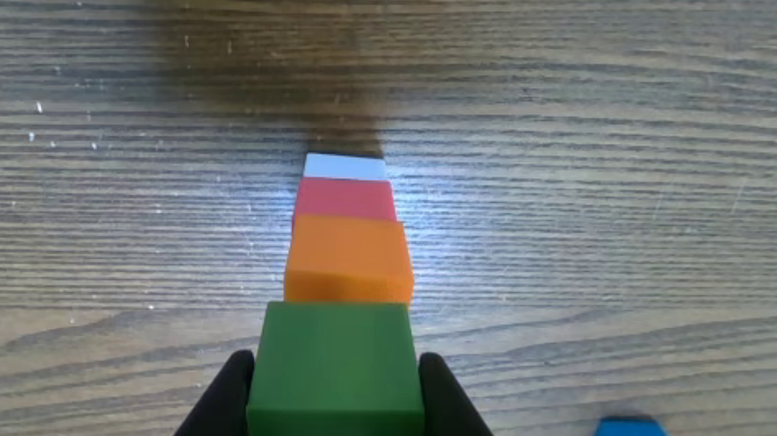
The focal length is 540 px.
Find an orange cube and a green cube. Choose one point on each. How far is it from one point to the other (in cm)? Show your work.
Orange cube: at (351, 256), depth ≈ 12.0 cm
Green cube: at (336, 415), depth ≈ 8.0 cm
Difference across the image ≈ 2.1 cm
Depth difference = 12.0 − 8.0 = 4.0 cm
Distance = √(difference across the image² + depth difference²) = √(2.1² + 4.0²) = 4.5 cm
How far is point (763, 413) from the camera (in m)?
0.223
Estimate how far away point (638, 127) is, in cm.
17.0
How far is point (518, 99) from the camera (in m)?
0.168
